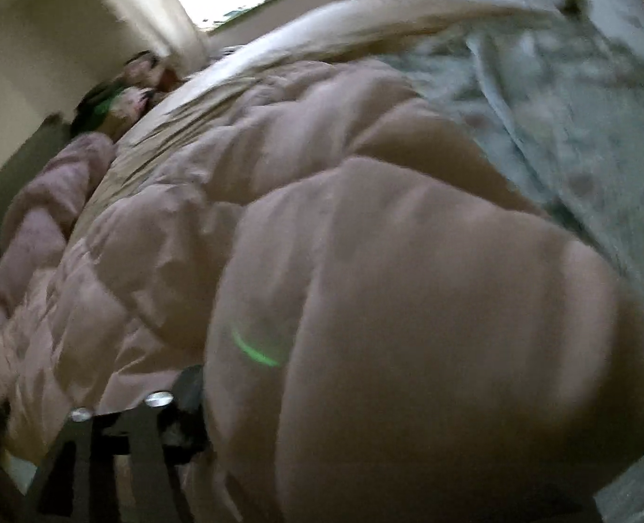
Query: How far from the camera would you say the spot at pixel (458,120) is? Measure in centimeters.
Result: About 20.1 cm from the camera.
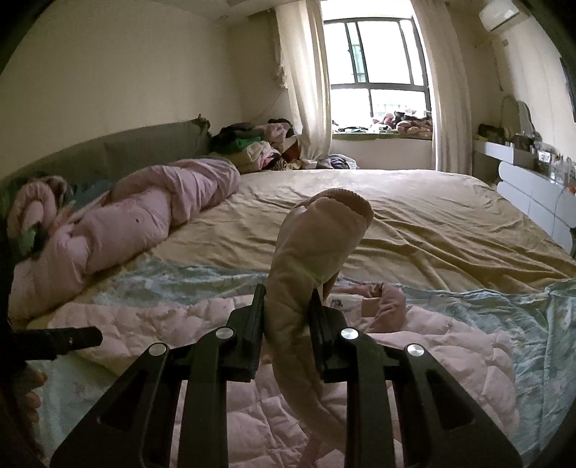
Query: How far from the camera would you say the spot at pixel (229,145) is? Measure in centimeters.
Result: About 172.5 cm from the camera.
